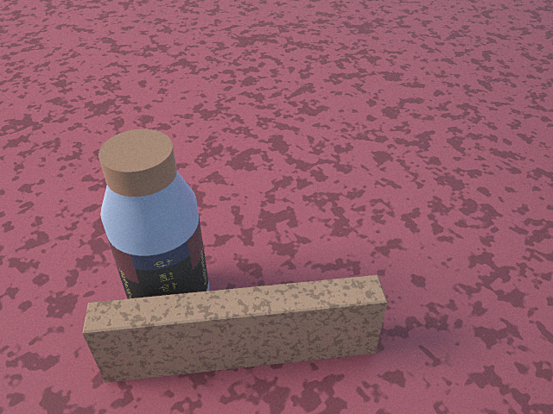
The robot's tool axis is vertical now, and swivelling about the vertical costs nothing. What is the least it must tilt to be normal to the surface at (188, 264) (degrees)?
90°
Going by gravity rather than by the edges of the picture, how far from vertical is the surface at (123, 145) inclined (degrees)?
90°
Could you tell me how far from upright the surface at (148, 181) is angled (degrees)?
0°
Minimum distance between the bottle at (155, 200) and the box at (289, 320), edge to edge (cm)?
0.8 centimeters
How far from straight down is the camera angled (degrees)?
48°
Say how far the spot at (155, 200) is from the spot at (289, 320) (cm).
7.9 centimeters
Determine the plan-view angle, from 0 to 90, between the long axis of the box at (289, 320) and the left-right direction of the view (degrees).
7°
